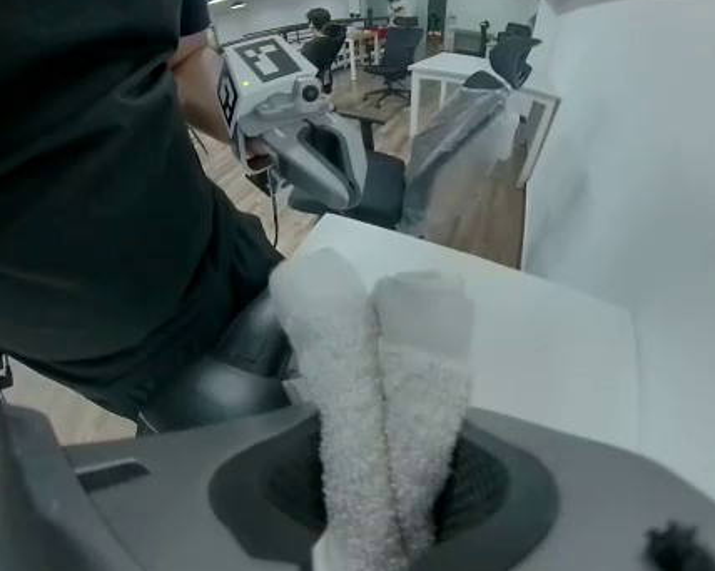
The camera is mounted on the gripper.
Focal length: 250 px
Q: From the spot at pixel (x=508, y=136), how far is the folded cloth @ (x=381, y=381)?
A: 82.0 cm.
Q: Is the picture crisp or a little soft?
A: A little soft and blurry
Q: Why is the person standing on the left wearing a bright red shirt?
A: The shirt isn't red; the person on the left is wearing black.
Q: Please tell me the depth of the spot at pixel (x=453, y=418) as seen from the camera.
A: 7.0 cm.
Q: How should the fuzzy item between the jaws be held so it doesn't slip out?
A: Close the jaws gently but firmly around its thick middle, since it is soft and will squash a little.
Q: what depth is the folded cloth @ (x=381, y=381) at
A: 7.8 cm.
